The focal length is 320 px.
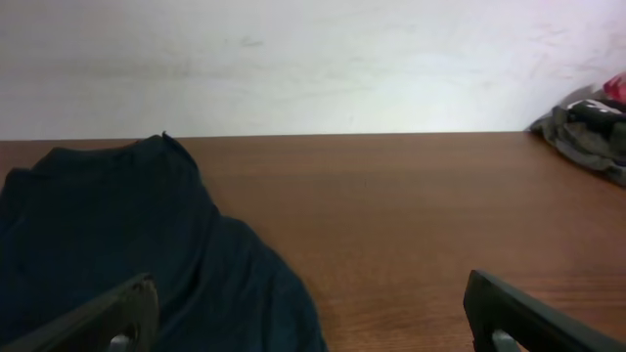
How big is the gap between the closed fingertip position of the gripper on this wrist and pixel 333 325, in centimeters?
20.4

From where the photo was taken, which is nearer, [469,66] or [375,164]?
[375,164]

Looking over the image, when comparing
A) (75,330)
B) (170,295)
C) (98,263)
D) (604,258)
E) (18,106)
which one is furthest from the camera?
(18,106)

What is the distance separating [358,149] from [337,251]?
273 millimetres

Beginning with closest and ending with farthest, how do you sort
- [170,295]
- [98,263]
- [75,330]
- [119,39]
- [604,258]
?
1. [75,330]
2. [170,295]
3. [98,263]
4. [604,258]
5. [119,39]

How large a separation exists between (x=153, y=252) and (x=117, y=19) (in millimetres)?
404

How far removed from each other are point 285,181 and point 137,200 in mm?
198

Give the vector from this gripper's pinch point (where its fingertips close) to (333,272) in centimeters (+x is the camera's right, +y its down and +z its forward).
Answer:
(2.0, 6.5, 23.2)

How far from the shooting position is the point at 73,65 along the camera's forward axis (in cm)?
52.7

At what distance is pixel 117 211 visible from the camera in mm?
376

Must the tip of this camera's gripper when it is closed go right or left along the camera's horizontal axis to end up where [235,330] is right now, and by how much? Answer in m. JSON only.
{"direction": "left", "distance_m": 0.061}

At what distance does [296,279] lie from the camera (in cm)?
29.6

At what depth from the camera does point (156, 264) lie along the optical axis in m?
0.30

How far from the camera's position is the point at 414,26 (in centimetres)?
55.1

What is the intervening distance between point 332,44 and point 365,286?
416 mm

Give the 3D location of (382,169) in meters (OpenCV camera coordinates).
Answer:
(0.112, -0.011, 0.521)

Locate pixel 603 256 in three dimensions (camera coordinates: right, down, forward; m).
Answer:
(0.330, 0.091, 0.358)

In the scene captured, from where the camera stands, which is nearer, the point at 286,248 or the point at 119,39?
the point at 286,248

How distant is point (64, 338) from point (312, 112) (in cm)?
57.7

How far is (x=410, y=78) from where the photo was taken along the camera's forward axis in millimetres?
598

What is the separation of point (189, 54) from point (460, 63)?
1.607ft

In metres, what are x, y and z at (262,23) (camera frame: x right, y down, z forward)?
(-0.086, -0.254, 0.525)

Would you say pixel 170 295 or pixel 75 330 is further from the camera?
pixel 170 295

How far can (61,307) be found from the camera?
273 mm

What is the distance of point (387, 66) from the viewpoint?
1.910ft

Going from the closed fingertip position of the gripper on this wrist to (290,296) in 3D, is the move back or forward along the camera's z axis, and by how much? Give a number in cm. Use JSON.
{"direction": "forward", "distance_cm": 18.0}

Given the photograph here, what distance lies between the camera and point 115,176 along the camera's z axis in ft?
1.44
